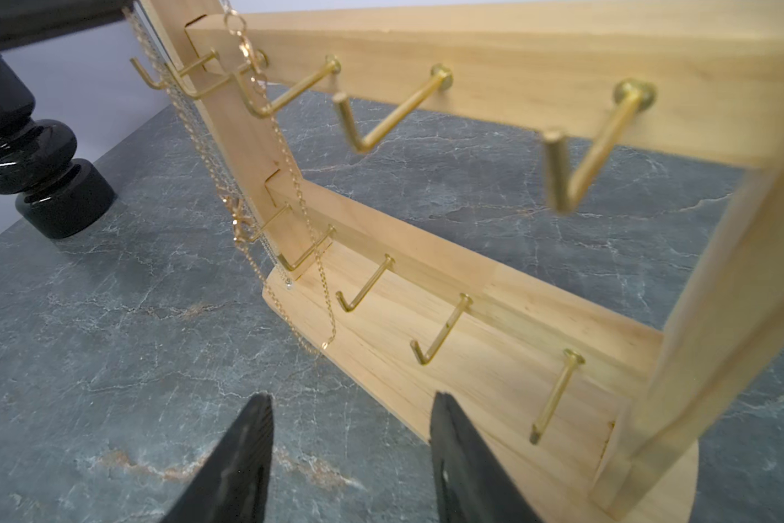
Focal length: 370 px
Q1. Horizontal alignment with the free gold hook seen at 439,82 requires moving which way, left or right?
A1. right

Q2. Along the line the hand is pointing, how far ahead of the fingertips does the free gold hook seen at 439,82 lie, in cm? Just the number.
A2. 3.0

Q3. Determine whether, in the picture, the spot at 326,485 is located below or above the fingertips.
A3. below

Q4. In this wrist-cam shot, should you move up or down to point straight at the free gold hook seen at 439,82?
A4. up

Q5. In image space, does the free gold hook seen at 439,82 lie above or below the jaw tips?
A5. above

